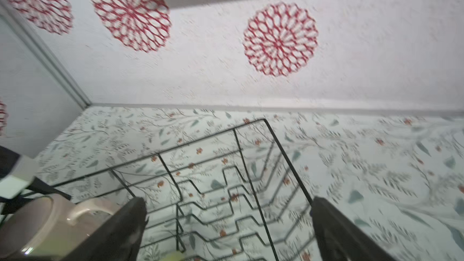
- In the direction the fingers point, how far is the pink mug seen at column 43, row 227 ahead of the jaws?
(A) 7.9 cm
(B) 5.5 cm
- (A) 7.9 cm
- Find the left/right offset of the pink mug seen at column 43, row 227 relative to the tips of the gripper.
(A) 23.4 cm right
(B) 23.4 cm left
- (B) 23.4 cm left
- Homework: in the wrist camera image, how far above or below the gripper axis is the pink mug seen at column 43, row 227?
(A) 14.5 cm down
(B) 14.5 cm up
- (A) 14.5 cm down
